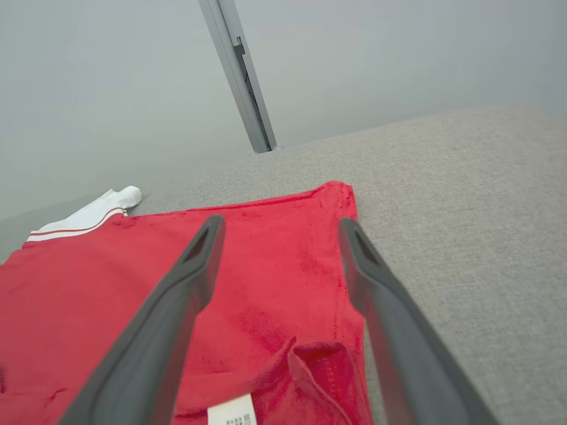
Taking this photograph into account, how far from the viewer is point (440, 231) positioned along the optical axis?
218 millimetres

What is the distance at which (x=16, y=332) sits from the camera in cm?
24.9

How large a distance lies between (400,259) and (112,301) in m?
0.237

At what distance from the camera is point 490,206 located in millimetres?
225

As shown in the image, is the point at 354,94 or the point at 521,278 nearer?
the point at 521,278

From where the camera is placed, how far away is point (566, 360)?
0.448 ft

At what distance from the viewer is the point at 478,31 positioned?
54.8cm

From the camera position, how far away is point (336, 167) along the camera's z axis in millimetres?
332

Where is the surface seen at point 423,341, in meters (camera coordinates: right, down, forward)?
(0.032, 0.029, 0.065)

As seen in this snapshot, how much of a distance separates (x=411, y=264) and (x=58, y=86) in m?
0.853

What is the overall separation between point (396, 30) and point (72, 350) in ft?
2.290

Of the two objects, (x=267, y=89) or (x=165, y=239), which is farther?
(x=267, y=89)

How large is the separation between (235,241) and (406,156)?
8.06 inches

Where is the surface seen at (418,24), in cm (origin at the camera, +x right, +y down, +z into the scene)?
(26.5, -37.1, 55.1)

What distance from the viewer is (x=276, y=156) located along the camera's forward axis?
413mm

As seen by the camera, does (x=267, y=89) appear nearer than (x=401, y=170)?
No

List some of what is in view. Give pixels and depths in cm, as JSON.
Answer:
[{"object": "garment", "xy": [263, 265], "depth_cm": 22.9}]

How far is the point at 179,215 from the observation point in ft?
1.043
